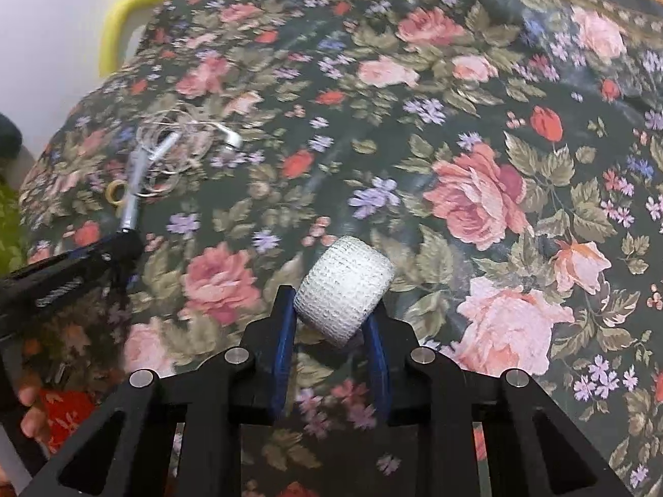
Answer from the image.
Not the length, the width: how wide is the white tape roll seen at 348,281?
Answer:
0.025 m
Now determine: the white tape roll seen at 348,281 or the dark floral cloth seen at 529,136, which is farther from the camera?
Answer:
The dark floral cloth
